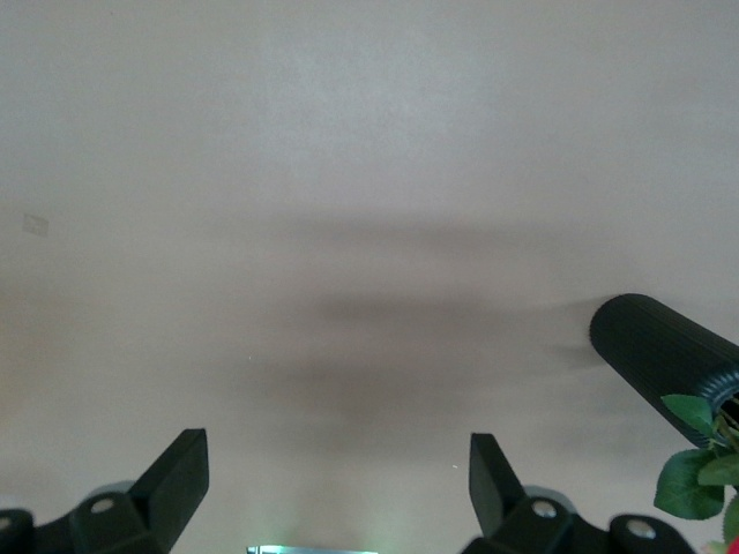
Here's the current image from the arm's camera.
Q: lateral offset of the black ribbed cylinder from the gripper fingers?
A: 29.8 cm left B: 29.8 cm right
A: B
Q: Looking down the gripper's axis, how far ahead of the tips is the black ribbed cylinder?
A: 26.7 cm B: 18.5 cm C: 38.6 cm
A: A
